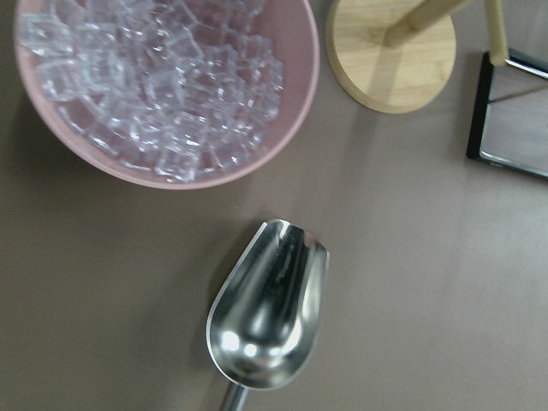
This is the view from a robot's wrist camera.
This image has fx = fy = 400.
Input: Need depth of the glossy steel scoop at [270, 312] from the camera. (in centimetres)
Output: 36.0 centimetres
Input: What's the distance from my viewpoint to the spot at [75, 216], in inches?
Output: 13.6 inches
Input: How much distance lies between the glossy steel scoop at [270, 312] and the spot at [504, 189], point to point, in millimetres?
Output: 347 millimetres
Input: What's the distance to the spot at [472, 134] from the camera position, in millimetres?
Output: 486 millimetres
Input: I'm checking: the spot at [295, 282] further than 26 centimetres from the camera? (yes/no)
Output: yes
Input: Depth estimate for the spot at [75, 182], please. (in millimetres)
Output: 343 millimetres
